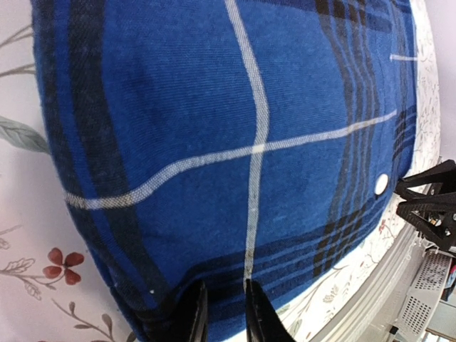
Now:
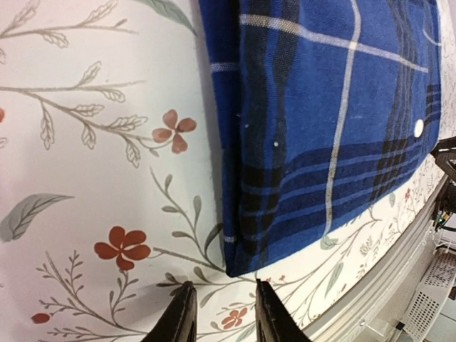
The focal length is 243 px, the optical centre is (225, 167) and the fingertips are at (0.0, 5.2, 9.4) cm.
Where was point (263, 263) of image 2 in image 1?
out of view
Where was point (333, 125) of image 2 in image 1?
[240, 233]
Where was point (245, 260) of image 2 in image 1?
out of view
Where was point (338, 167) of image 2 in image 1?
[256, 264]
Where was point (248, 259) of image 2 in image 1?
out of view
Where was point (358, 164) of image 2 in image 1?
[286, 255]
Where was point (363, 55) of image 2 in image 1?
[280, 151]
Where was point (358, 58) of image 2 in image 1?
[270, 158]
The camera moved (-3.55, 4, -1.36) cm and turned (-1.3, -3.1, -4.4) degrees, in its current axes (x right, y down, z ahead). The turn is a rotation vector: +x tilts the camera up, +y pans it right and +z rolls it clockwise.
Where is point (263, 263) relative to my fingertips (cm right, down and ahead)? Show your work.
In image 1: out of view, so can't triangulate
Depth ~ 9.9 cm
Right of the camera ~ 1.7 cm
Down from the camera ~ 4.1 cm
Offset = (right, down, depth) - fingertips = (1.7, 4.1, 9.9) - (0.0, 5.2, 9.4) = (1.7, -1.1, 0.5) cm
Is that point where the fingertips would close? maybe
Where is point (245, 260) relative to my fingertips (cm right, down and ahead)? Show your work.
In image 1: out of view, so can't triangulate
Depth ~ 9.3 cm
Right of the camera ~ 0.8 cm
Down from the camera ~ 3.8 cm
Offset = (right, down, depth) - fingertips = (0.8, 3.8, 9.3) - (0.0, 5.2, 9.4) = (0.8, -1.4, -0.1) cm
Is that point where the fingertips would close? maybe
